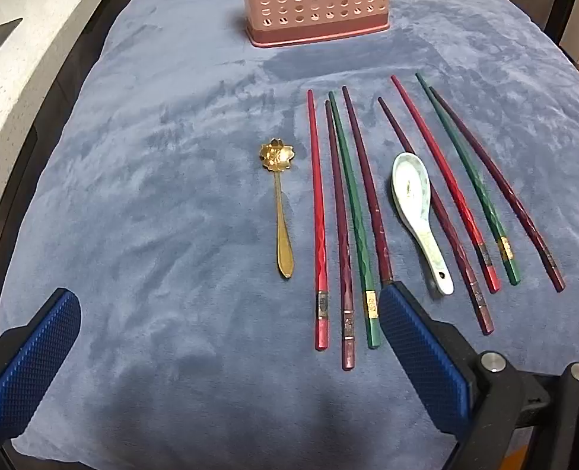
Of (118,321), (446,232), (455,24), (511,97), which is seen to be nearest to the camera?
(118,321)

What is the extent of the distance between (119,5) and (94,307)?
2.010 feet

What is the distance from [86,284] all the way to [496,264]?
1.053ft

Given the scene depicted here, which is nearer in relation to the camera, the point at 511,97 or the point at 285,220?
the point at 285,220

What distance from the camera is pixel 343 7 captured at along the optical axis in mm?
366

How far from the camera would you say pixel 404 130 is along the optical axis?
32.4 centimetres

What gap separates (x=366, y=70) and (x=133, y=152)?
0.261 m

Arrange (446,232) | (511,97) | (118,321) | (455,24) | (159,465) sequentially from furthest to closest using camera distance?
1. (455,24)
2. (511,97)
3. (446,232)
4. (118,321)
5. (159,465)

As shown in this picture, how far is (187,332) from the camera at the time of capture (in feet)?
0.779

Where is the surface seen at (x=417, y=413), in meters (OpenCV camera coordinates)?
(0.088, 0.119, 0.211)

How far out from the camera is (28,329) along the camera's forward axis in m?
0.076

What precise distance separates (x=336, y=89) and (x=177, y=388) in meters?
0.304

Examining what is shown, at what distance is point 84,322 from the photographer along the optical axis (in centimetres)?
23.7

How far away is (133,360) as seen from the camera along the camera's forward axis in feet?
0.741

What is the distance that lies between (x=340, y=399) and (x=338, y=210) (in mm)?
140

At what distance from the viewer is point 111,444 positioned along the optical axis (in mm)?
199

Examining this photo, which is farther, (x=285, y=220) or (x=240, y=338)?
(x=285, y=220)

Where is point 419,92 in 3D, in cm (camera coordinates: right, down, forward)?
(14.2, -14.3, 34.6)

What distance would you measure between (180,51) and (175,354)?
0.351 metres

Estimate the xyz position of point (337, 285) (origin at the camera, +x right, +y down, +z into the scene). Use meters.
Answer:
(0.034, 0.036, 0.255)

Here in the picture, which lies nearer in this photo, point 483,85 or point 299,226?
point 299,226

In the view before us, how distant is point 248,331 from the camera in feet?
0.786

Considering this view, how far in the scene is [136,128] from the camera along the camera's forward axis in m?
0.323
